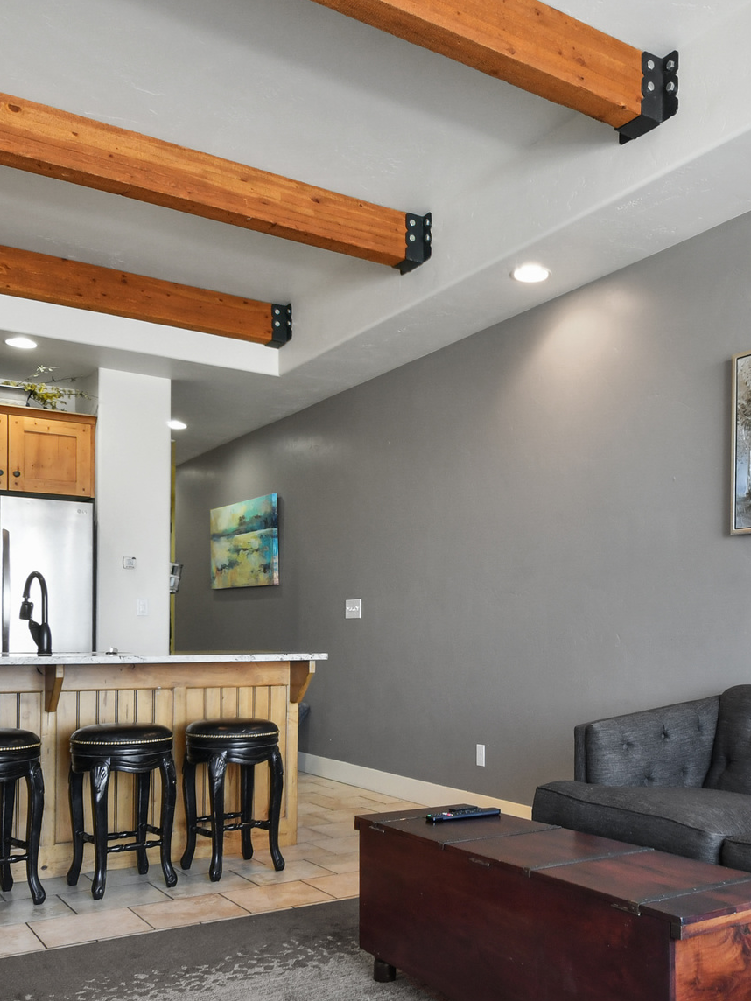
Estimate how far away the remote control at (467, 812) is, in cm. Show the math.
Opposite edges: (424, 816), (499, 808)
Physical size across the view ~ 22.8 cm
Size in pixels = sqrt((499 - 424)**2 + (816 - 808)**2) = 75 px
Focal length ~ 1020 px
Depth = focal length * physical size / size in pixels = 1020 * 22.8 / 75 = 310.1 cm
